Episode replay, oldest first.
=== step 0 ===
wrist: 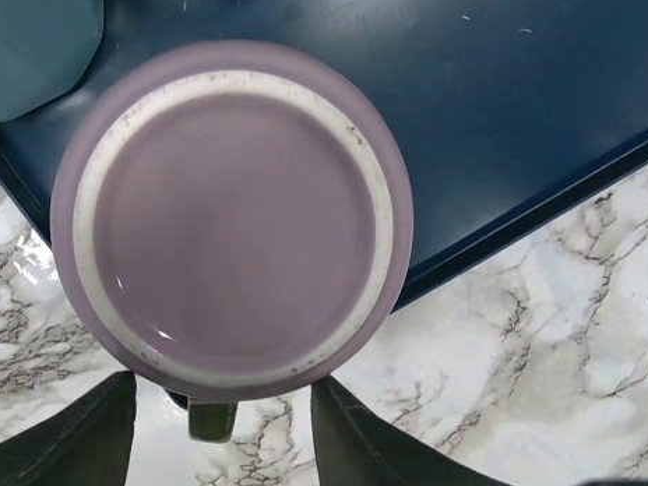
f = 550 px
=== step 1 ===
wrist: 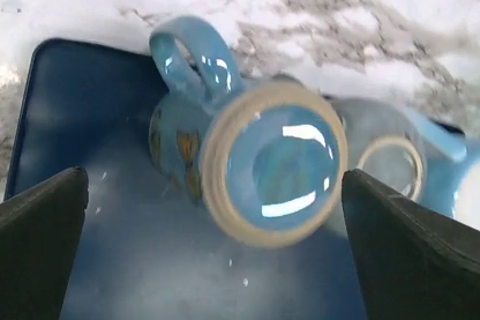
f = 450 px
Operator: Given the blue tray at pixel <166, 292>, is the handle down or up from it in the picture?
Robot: Up
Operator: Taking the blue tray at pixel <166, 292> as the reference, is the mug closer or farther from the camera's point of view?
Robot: Closer
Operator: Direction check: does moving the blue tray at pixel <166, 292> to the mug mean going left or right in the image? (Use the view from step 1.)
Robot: Right
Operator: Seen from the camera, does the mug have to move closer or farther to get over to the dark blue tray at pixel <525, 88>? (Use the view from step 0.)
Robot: Farther
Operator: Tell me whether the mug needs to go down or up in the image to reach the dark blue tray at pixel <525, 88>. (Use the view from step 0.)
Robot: Up
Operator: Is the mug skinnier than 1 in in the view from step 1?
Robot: No
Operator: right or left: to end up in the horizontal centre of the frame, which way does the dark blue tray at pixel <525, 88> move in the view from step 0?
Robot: Left
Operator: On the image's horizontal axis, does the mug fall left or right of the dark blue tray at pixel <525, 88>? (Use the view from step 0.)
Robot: Left
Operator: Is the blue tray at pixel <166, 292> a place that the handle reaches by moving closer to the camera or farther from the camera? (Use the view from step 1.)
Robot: Farther
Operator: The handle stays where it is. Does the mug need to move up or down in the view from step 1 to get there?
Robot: Up
